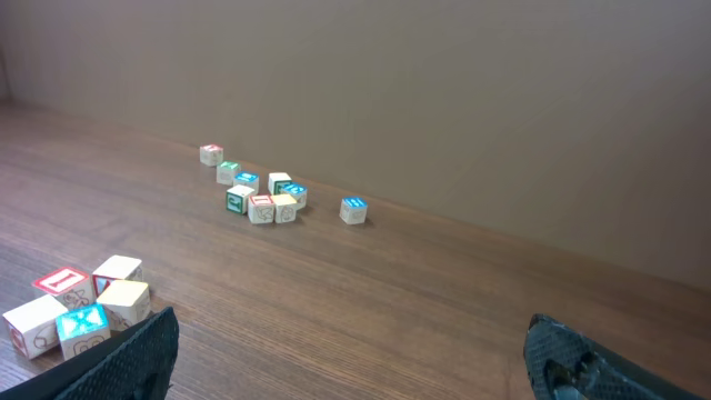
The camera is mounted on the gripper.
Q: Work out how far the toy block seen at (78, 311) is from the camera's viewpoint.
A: It's 278 millimetres away.
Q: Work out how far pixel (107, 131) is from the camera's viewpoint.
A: It's 731 millimetres away.
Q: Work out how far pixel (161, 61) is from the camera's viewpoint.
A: It's 685 millimetres away.
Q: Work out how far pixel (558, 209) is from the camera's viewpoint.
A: It's 569 millimetres away.
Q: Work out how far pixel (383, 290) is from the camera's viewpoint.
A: It's 417 millimetres away.
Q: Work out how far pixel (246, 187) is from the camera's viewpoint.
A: It's 536 millimetres away.
